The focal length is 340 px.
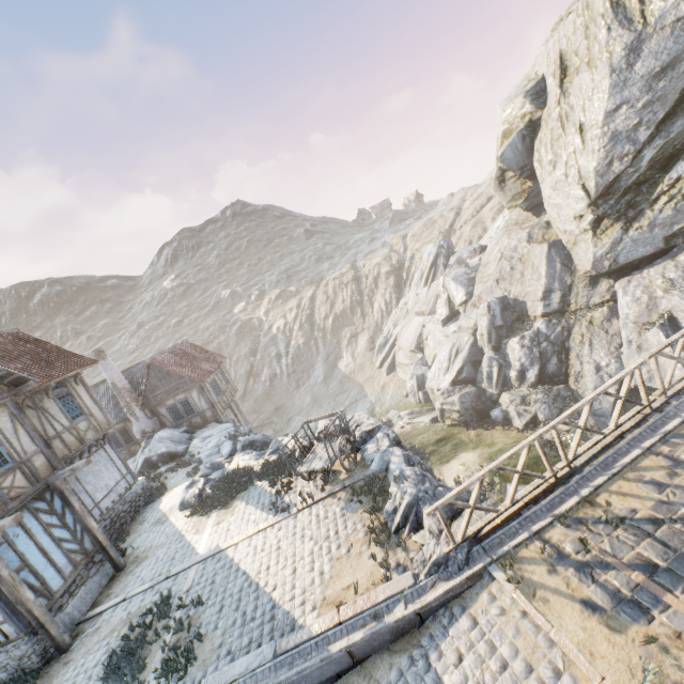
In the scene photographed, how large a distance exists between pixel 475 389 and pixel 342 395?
19.6 m

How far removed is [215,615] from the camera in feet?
27.1

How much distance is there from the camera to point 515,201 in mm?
29562

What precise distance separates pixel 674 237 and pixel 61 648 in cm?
2885

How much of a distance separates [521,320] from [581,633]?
23848 millimetres

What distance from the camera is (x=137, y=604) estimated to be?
9953mm

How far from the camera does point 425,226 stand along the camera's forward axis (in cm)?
6384

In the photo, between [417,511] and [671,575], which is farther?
[417,511]

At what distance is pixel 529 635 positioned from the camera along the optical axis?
5.18m

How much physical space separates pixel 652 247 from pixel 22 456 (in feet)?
93.1

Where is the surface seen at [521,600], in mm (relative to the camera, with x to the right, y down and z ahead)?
(2920, 4210, 5578)

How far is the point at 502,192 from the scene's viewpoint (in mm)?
29828

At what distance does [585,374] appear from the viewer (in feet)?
69.3

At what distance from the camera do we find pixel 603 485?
6723 mm

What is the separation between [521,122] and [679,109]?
10780 millimetres

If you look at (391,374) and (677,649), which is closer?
(677,649)

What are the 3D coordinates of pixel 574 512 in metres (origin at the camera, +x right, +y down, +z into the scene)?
(4.41, 3.24, 6.49)

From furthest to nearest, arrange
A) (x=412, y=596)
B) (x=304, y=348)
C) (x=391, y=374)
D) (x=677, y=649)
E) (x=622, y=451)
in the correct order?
(x=304, y=348) → (x=391, y=374) → (x=622, y=451) → (x=412, y=596) → (x=677, y=649)

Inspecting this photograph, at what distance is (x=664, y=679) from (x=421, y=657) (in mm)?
3303

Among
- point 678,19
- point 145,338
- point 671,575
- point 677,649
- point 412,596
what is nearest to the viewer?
point 677,649

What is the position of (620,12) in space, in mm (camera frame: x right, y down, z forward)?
(12491, -14792, 15344)

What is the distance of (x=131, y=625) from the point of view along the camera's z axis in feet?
29.5

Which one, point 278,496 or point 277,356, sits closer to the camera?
point 278,496
